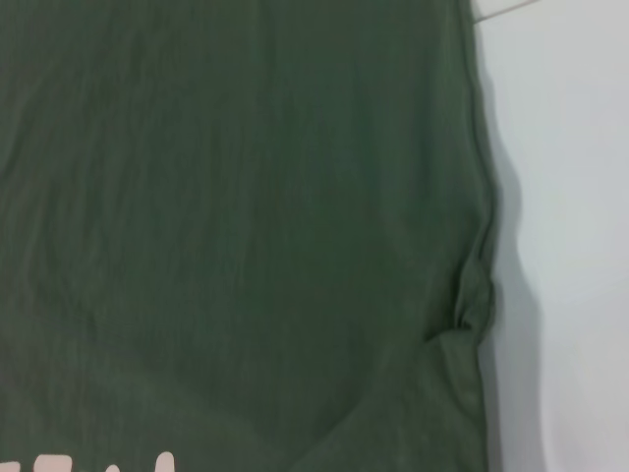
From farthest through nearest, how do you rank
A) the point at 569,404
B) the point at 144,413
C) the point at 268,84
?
the point at 268,84, the point at 144,413, the point at 569,404

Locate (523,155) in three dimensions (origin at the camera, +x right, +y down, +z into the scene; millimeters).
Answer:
(92, -37, 271)

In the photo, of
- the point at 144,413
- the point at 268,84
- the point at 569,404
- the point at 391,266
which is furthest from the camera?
the point at 268,84

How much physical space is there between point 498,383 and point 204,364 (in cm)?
15.2

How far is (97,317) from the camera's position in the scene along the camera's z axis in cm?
36.8

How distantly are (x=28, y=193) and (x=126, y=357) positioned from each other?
0.605ft

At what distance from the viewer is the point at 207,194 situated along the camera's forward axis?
360 millimetres

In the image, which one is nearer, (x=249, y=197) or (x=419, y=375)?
(x=419, y=375)

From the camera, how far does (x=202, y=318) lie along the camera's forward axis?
32.7cm

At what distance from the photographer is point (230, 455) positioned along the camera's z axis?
288 millimetres

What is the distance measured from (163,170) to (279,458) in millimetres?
202

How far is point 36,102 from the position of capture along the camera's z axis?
49.3cm

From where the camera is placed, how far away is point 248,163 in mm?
353

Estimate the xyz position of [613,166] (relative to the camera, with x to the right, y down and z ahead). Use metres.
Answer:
(0.122, -0.030, 0.250)

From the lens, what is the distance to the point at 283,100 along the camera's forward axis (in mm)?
358

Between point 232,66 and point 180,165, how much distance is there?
7.4 cm

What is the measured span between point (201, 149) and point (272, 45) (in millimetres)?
80

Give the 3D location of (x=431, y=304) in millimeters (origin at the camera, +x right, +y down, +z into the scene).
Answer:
(49, 29, 260)

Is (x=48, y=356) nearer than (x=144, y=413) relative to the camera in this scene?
No

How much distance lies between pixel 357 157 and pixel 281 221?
0.054m

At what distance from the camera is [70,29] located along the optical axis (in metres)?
0.509

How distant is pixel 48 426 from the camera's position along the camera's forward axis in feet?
1.169

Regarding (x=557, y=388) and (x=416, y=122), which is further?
(x=416, y=122)
